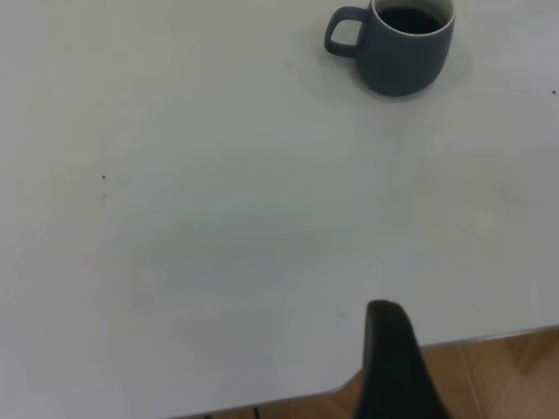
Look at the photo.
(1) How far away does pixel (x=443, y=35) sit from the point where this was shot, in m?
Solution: 0.523m
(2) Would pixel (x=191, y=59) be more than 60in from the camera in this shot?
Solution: No
